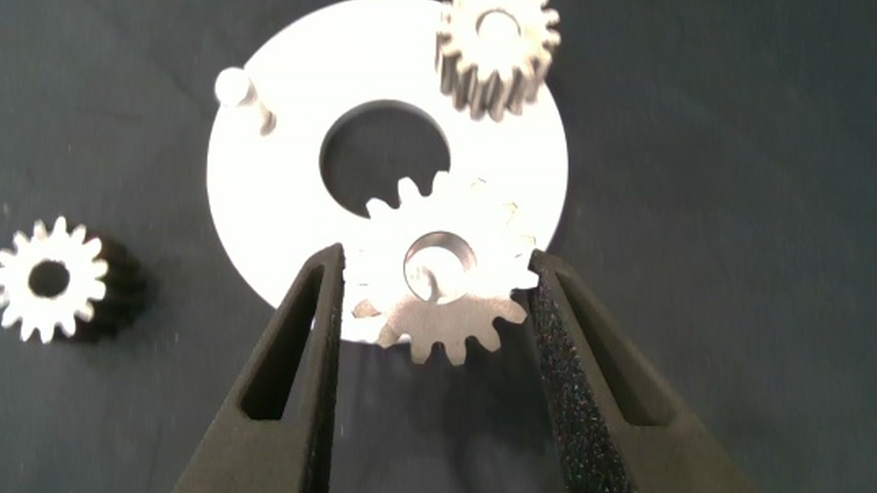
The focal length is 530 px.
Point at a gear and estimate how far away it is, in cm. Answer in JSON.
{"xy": [498, 38], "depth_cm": 18.2}
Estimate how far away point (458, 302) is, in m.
0.110
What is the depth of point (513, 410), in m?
0.196
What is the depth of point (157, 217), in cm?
21.0
